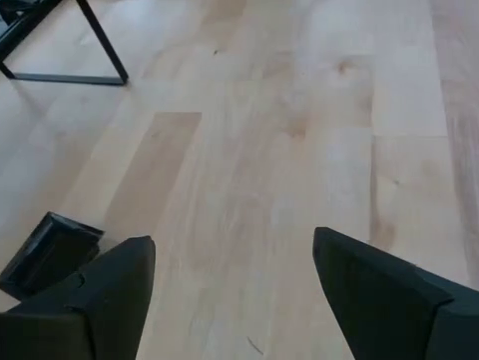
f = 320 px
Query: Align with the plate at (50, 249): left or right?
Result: left
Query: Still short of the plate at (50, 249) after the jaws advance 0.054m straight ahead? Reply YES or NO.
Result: YES
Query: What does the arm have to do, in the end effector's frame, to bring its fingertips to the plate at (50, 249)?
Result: left: 0.119m / down: 0.069m / forward: 0.105m
